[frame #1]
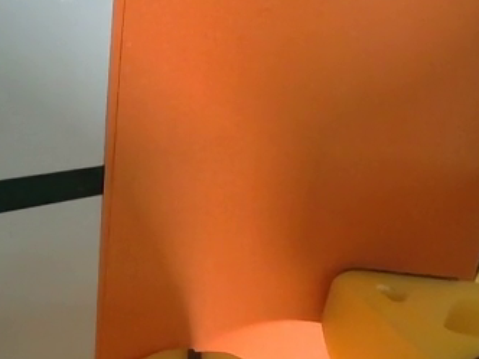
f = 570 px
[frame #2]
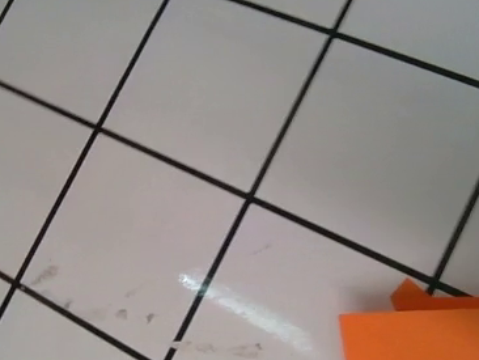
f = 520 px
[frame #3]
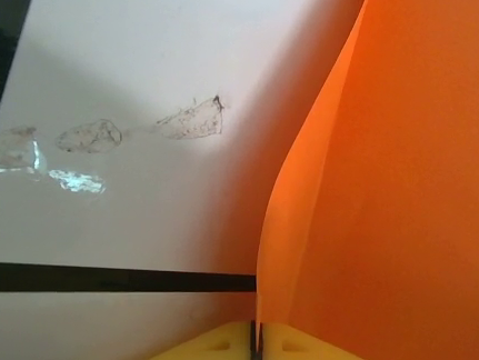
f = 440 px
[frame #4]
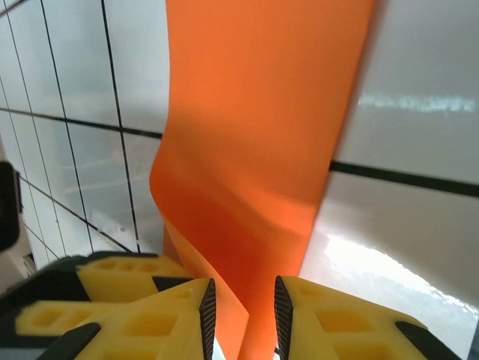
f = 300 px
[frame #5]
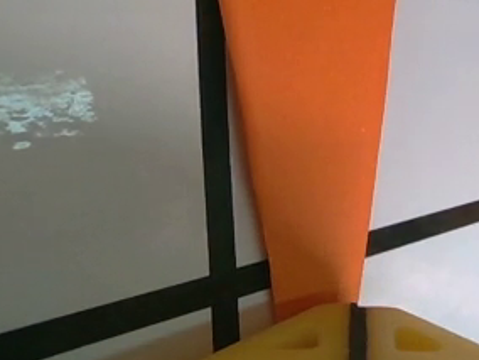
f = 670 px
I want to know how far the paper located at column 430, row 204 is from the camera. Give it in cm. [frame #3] 10.2 cm
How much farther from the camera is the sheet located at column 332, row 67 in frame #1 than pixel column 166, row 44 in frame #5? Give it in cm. 2.0 cm
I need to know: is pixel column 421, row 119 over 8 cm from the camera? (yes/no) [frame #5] yes
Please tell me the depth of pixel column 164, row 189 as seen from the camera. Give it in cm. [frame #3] 7.7 cm
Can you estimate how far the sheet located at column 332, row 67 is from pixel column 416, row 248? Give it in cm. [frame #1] 4.9 cm
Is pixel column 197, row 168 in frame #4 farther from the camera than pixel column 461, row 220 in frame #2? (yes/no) no
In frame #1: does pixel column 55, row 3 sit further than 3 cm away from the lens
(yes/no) yes
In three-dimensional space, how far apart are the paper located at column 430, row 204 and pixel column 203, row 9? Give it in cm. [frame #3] 6.7 cm
